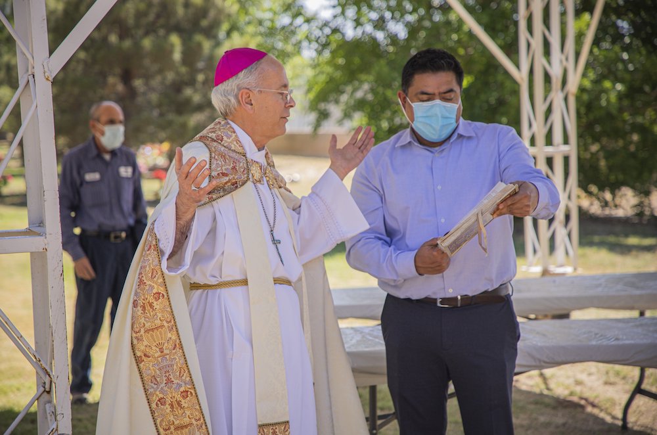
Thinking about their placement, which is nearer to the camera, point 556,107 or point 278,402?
point 278,402

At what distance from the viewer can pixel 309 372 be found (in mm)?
3018

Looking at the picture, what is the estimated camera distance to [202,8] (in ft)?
72.1

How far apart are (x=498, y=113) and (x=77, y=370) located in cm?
1045

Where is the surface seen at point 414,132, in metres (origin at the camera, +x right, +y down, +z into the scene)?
(0.40, -0.40, 3.24)

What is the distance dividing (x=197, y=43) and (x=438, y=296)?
19.8 metres

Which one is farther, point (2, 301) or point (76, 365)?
point (2, 301)

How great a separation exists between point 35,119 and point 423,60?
173 cm

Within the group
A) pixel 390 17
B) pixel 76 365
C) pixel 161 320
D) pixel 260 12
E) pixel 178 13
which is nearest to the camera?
pixel 161 320

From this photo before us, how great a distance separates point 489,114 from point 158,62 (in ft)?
36.6

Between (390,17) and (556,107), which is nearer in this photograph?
(556,107)

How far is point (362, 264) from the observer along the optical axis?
10.4ft

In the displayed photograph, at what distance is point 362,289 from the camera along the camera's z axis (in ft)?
18.4

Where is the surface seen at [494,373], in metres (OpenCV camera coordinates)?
(0.70, 0.66, 2.94)

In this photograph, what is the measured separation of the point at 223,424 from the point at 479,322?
1.15 m

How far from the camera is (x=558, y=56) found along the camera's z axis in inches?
322

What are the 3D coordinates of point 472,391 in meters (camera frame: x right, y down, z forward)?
(0.62, 0.75, 2.97)

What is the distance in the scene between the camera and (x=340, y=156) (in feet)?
9.97

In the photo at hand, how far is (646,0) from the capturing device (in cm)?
1306

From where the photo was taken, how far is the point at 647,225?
14961mm

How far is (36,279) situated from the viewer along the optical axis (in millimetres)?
2969

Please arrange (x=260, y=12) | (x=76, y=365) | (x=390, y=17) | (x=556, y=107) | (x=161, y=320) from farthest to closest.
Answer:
(x=260, y=12) > (x=390, y=17) > (x=556, y=107) > (x=76, y=365) > (x=161, y=320)

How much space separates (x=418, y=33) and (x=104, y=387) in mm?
13294
